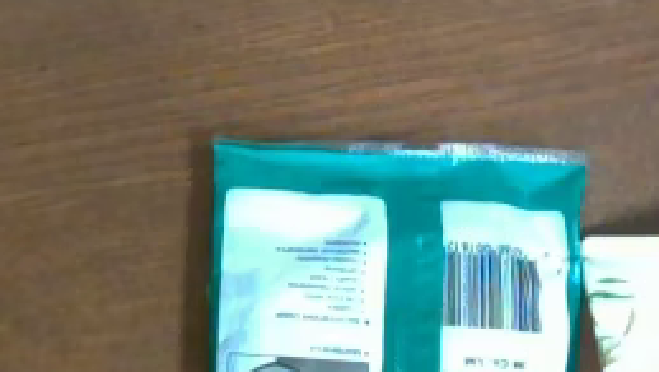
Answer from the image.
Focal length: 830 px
what is distance of the spot at (632, 245) to the camera
Reply in plain English.
Answer:
Looking through the camera, the spot at (632, 245) is about 0.331 m away.
Is distance camera to the spot at (283, 202) smaller than 0.18 m? Yes or no?
Answer:
No
If you measured straight from the spot at (283, 202) to the spot at (632, 245) with a ruler, what would you get? Reply in plain English.
Answer:
The Euclidean distance from the spot at (283, 202) to the spot at (632, 245) measures 0.128 m.
Along the viewing direction, how far away is the spot at (16, 248)? Reply in plain English.
Answer:
The camera sees the spot at (16, 248) at a depth of 0.320 m.
the spot at (655, 6) further than 0.9 m from cam
Yes or no?
Answer:
No
